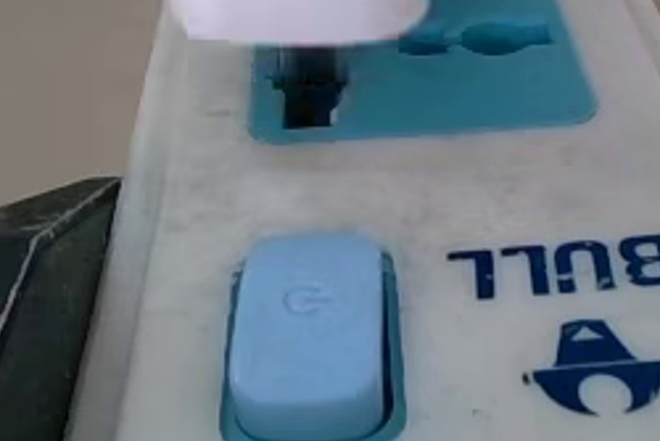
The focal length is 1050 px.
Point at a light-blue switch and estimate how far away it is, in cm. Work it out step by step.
Location: (307, 347)
Edges: (231, 339), (384, 339)
Size in the image = 384 - 231 = 153 px
Actual size ≈ 1.1 cm
Depth = focal length * actual size / size in the image = 1050 * 1.1 / 153 = 7.5 cm
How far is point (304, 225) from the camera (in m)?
0.085
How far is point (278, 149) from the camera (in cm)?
9.3
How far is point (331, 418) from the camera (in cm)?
6.9
